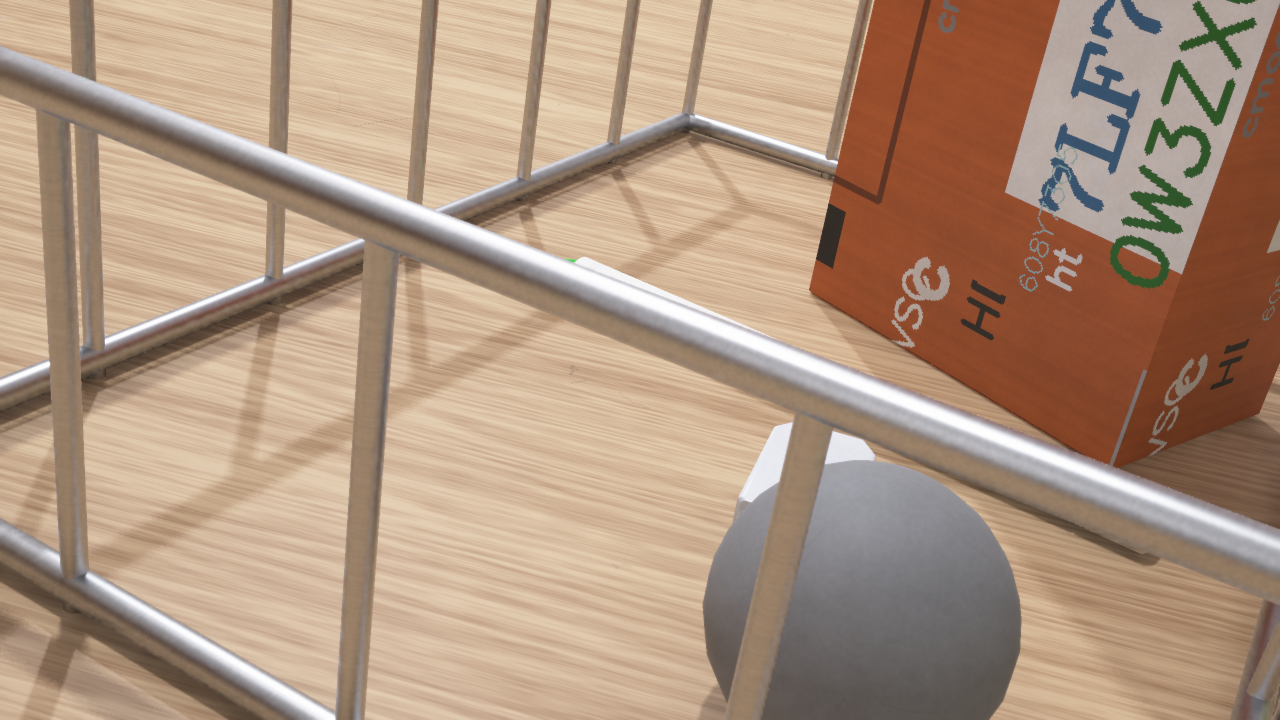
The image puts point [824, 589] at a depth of 168 millimeters.
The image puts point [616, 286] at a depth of 130 millimeters.
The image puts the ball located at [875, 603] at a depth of 166 millimeters.
